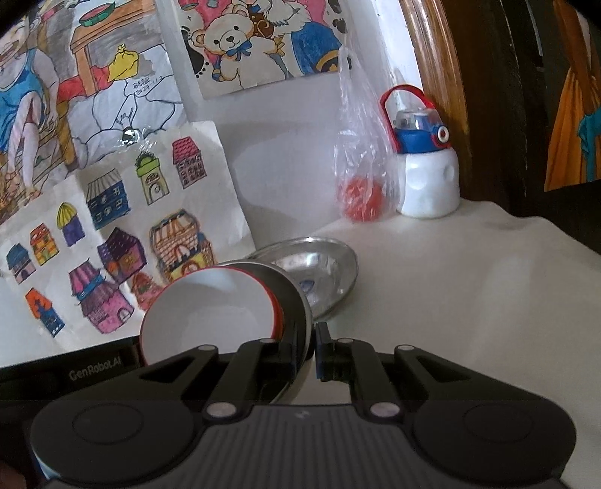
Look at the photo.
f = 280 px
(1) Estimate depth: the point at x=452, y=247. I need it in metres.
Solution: approx. 0.310 m
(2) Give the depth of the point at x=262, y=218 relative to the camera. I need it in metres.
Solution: approx. 0.398 m
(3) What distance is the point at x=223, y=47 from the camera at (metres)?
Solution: approx. 0.273 m
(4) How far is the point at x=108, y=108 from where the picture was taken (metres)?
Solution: approx. 0.236 m
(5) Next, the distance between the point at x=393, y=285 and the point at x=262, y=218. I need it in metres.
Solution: approx. 0.209 m
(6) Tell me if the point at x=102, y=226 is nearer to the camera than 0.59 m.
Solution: yes
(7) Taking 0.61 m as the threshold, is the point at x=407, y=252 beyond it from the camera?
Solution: no
